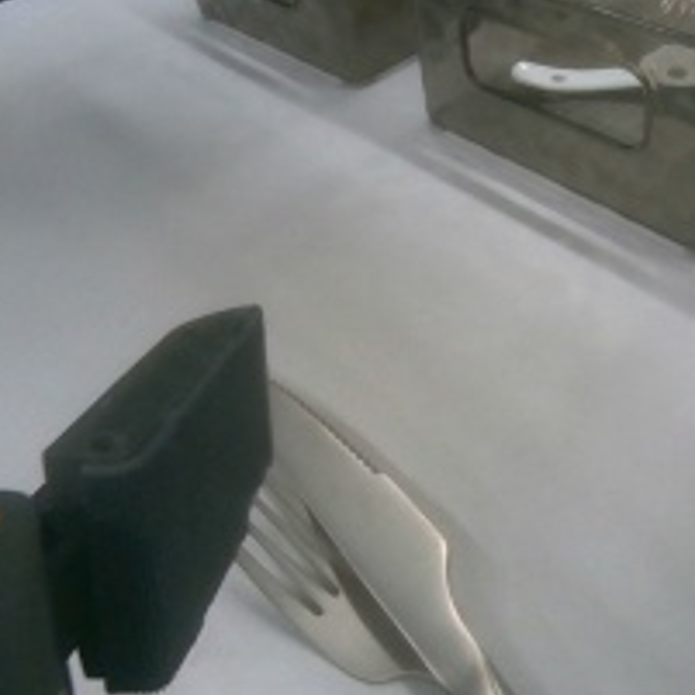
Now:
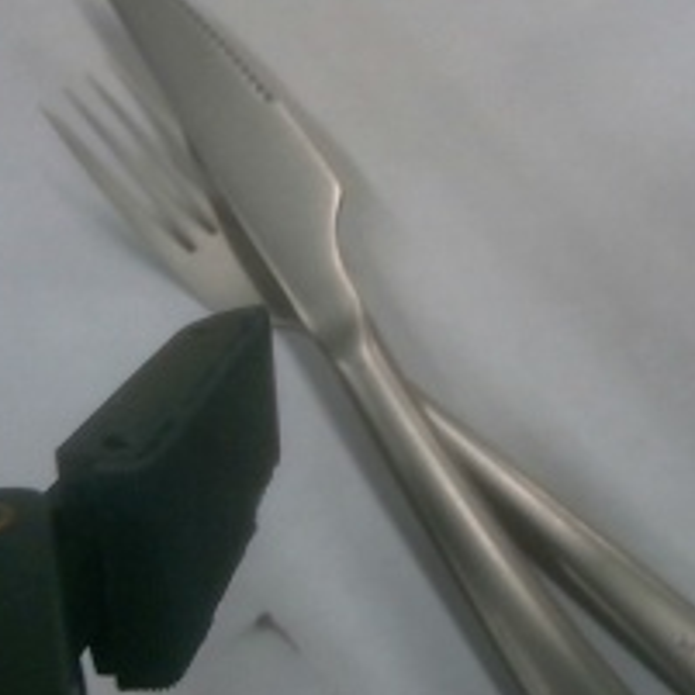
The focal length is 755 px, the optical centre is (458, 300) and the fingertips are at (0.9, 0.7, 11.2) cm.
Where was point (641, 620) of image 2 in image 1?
out of view
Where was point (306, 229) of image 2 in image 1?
[422, 586]
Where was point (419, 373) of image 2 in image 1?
out of view
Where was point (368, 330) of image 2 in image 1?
[491, 676]
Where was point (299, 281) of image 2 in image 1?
[422, 635]
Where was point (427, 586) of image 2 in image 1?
out of view
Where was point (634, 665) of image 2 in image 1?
out of view
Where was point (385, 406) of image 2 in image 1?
out of view
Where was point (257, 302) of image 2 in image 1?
[382, 657]
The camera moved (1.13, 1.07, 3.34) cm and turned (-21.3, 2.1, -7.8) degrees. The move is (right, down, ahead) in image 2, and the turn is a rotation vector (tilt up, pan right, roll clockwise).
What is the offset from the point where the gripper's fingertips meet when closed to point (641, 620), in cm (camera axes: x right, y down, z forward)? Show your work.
In image 1: out of view, so can't triangulate
Depth by eye ≈ 13.3 cm
Right of the camera = (x - centre x) * depth / focal length = (641 - 458) * 13.3 / 755 = 3.2 cm
Down from the camera = (y - centre y) * depth / focal length = (620 - 300) * 13.3 / 755 = 5.6 cm
Offset = (right, down, depth) - fingertips = (3.2, 5.6, 13.3) - (0.9, 0.7, 11.2) = (2.3, 4.9, 2.1) cm
Between the fingers? no
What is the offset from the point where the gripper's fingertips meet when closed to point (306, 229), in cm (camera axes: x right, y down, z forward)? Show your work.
In image 1: (422, 586)
Lens distortion: small
Corrected for the turn = (422, 586) rotated by (21.3, -2.1, 7.8) degrees = (379, 285)
Disparity in x = 379 - 306 = 73 px
Pixels from centre = 379 - 458 = -79 px
Depth = (focal length * move right - pixels from centre * move ahead) / disparity = (755 * 1.13 - (-79) * 3.34) / 73 = (853.15 - (-263.86)) / 73 = 1117.01 / 73 = 15.3 cm
Right of the camera = (x - centre x) * depth / focal length = (306 - 458) * 15.3 / 755 = -3.1 cm
Down from the camera = (y - centre y) * depth / focal length = (229 - 300) * 15.3 / 755 = -1.4 cm
Offset = (right, down, depth) - fingertips = (-3.1, -1.4, 15.3) - (0.9, 0.7, 11.2) = (-4.0, -2.1, 4.1) cm
Between the fingers? no
